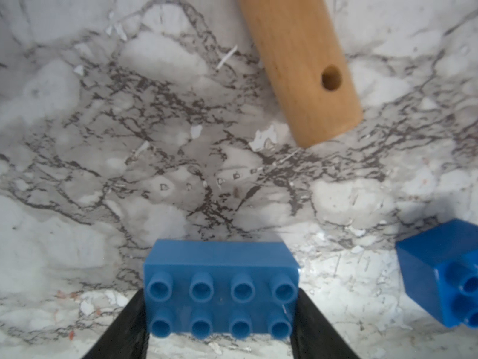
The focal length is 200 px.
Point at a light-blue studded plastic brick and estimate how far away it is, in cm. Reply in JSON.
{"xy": [219, 287], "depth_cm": 8.0}
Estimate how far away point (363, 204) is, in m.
0.097
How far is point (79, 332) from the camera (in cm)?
11.1
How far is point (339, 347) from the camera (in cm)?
5.8
